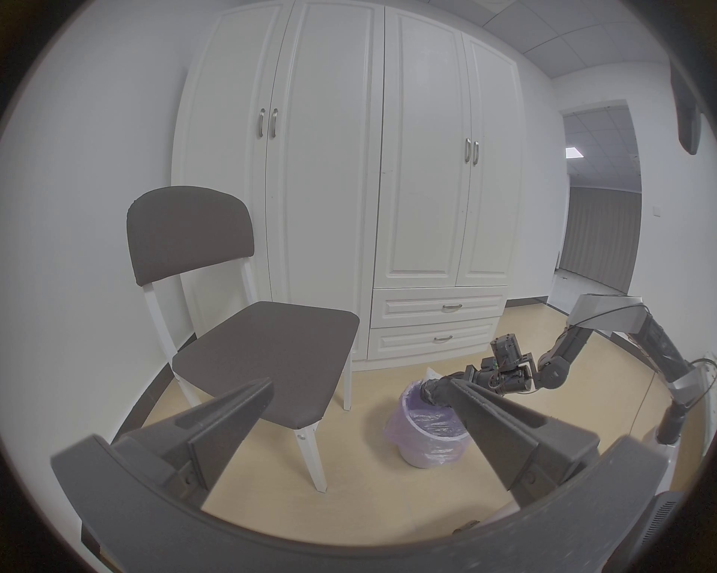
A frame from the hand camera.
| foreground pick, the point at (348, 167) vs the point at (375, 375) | The point at (348, 167). |
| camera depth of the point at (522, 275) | 1626 mm. |
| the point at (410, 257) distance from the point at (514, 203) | 641 mm. |
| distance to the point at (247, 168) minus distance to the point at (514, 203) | -208 mm. |
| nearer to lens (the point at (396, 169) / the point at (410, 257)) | The point at (396, 169). |
